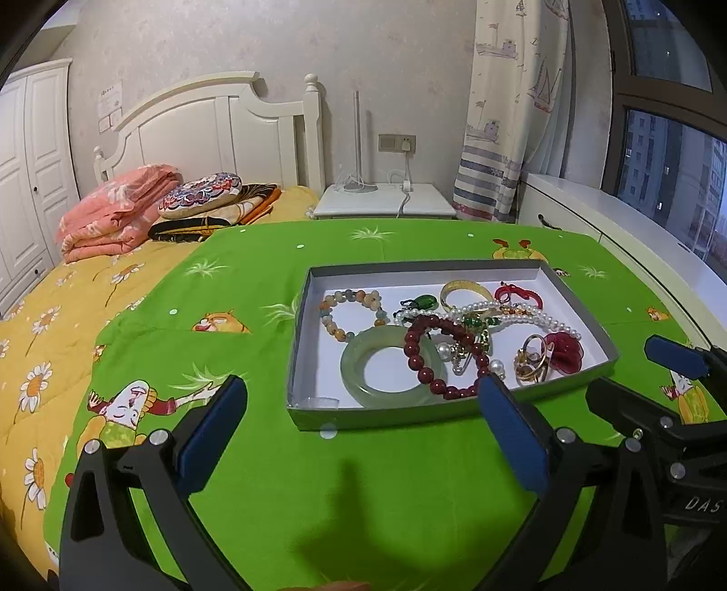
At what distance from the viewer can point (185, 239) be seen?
0.884 m

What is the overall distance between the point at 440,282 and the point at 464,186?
857 mm

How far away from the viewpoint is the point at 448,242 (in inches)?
16.36

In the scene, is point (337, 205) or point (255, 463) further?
point (337, 205)

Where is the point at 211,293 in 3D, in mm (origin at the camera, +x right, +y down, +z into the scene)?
(-191, -7, 319)

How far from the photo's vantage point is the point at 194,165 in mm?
1165

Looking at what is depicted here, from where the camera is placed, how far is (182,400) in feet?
0.641

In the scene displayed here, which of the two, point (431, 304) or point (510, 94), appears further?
point (510, 94)

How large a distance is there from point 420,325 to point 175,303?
11.70 inches

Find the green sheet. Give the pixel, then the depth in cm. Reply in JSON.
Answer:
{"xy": [363, 490], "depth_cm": 14.8}

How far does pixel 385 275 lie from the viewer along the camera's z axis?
0.307 metres

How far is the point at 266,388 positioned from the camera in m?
0.212

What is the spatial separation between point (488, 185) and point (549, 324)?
87.6cm

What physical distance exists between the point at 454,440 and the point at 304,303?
0.574 feet

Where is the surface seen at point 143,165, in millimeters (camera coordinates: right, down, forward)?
(-1279, -780, 1118)

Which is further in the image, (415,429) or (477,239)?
(477,239)

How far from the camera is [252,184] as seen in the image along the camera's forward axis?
3.769ft

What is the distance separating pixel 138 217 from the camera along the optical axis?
35.50 inches
